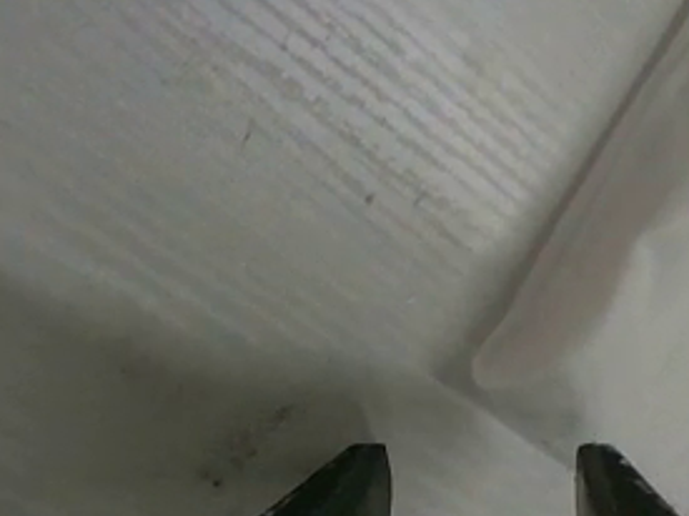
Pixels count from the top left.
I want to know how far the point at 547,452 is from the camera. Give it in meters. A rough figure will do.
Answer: It's roughly 0.17 m from the lens.
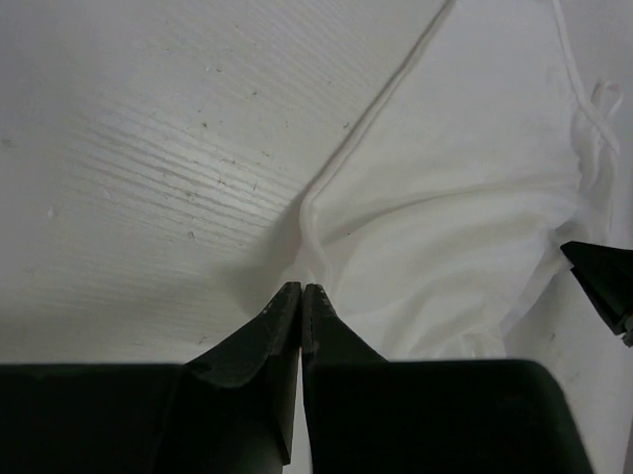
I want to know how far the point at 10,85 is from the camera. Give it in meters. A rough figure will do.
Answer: It's roughly 0.13 m from the lens.
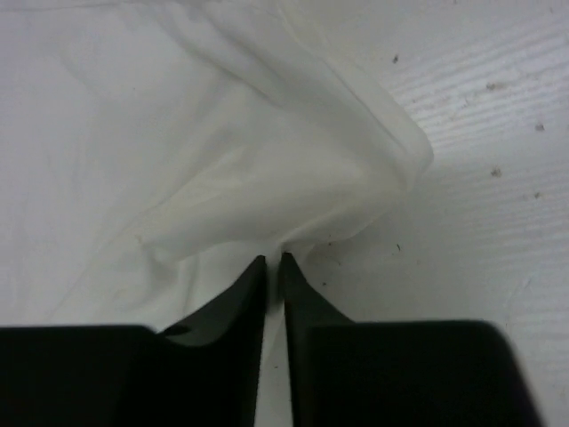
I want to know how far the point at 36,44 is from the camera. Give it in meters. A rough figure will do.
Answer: It's roughly 0.19 m from the lens.
